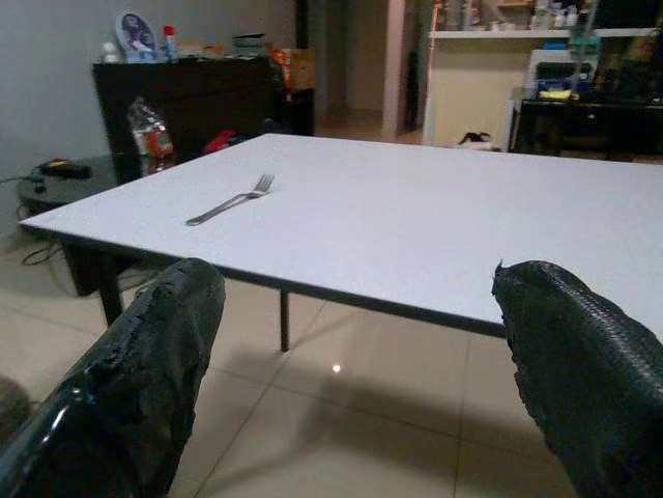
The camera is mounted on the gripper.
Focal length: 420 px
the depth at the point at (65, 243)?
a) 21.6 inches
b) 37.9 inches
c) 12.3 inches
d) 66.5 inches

a

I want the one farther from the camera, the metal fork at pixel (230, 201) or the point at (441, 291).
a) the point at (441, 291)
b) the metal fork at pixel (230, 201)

b

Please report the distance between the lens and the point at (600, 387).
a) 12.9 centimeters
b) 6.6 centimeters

b

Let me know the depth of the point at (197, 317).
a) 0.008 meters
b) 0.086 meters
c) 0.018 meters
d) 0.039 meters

b

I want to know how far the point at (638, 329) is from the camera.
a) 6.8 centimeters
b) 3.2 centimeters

a

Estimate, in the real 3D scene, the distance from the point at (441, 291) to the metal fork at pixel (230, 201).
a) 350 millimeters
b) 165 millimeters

a

